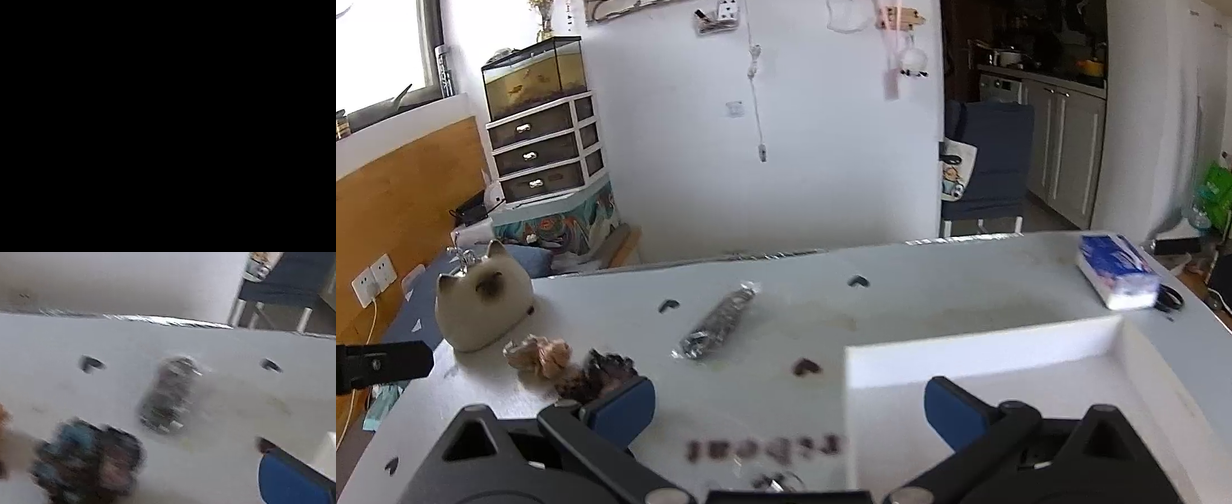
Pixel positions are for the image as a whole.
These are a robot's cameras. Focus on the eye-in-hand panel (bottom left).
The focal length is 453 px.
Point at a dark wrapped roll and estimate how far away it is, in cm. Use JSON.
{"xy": [169, 393], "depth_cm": 49.5}
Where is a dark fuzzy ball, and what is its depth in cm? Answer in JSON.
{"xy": [90, 466], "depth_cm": 34.8}
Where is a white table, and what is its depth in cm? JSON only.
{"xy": [3, 354], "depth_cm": 52.6}
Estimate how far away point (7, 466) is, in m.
0.39
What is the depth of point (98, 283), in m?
1.49
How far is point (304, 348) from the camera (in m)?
0.67
